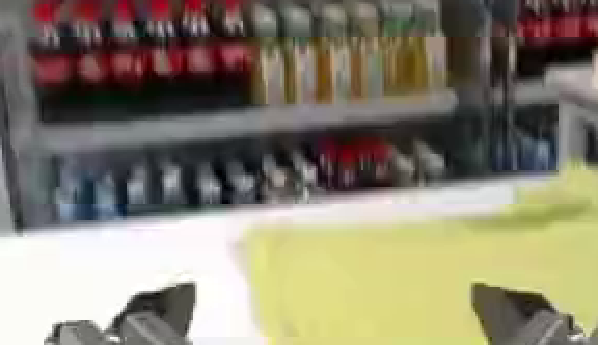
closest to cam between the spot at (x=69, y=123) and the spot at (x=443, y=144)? The spot at (x=69, y=123).
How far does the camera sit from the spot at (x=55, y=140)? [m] Estimated at 1.33 meters.
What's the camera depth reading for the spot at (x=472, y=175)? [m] That's 1.49 meters.
